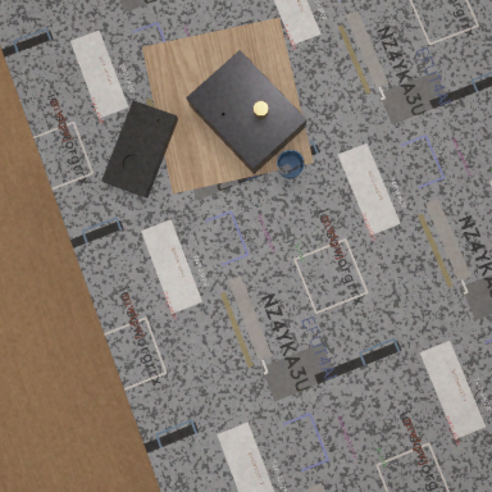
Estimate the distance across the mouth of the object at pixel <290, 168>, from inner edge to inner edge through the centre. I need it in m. 0.04
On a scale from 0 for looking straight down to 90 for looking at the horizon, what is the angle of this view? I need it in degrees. 5
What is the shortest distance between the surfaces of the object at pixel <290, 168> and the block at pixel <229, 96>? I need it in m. 0.01
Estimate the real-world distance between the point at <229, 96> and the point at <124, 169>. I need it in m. 0.21
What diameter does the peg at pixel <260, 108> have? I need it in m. 0.02
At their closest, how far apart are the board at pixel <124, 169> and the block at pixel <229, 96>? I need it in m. 0.03
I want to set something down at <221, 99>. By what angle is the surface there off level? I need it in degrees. 0
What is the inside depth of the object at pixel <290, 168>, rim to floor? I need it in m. 0.02
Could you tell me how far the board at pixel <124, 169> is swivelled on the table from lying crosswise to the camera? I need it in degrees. 70
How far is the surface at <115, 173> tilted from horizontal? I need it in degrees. 1
